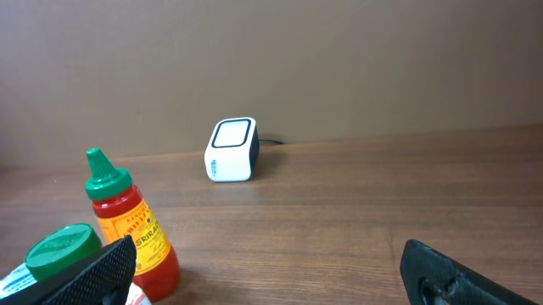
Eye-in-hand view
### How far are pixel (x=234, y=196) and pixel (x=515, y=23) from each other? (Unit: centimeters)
They're about 56.3 cm apart.

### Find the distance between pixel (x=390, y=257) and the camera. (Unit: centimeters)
The depth is 30.9 cm.

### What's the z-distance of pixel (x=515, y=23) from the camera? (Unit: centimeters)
Close to 46.4 cm.

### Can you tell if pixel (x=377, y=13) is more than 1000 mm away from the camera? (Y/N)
N.

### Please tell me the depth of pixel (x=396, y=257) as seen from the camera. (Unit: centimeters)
The depth is 30.8 cm.

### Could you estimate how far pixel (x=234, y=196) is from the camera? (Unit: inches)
18.8 in, roughly.

